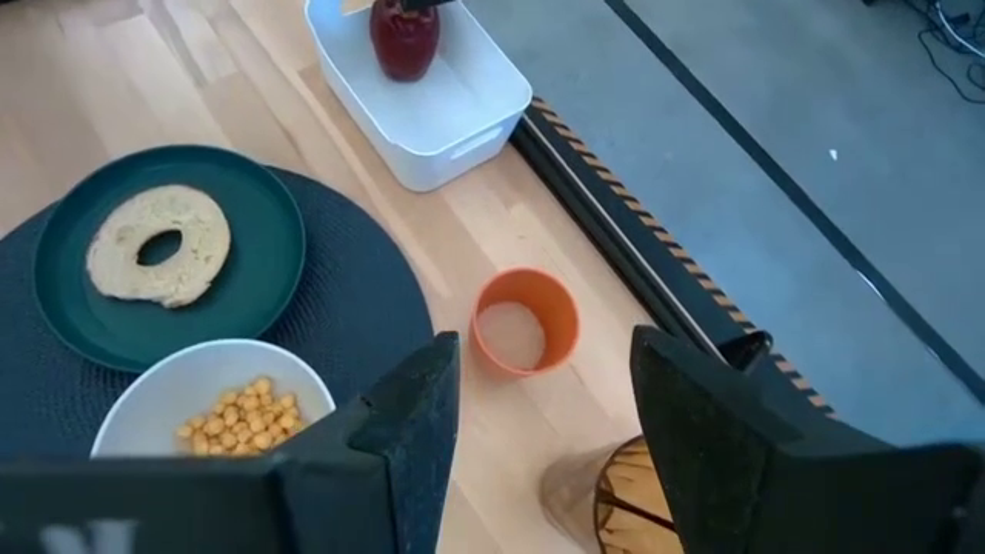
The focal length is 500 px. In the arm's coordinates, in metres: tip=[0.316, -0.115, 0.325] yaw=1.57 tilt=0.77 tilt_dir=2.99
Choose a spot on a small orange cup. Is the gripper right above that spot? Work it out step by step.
Small orange cup: at (524, 322)
Where the gripper would land: (444, 450)
Error right in the picture: about 0.065 m
Error up in the picture: about 0.107 m
Picture right, in the arm's axes = (cos(yaw), sin(yaw)) = (cos(1.57), sin(1.57)) = (0.001, 1.000)
Picture up, in the arm's axes = (-sin(yaw), cos(yaw)) = (-1.000, 0.001)
Move = error right * picture right + error up * picture up = 0.065 * (0.001, 1.000) + 0.107 * (-1.000, 0.001) = (-0.107, 0.065) m
New position = tip + move = (0.316, -0.115) + (-0.107, 0.065) = (0.209, -0.050) m
Distance to move = sqrt((-0.107)^2 + 0.065^2) = 0.125 m
Lined up (within 0.02 m)? 0.125 >= 0.02, so no
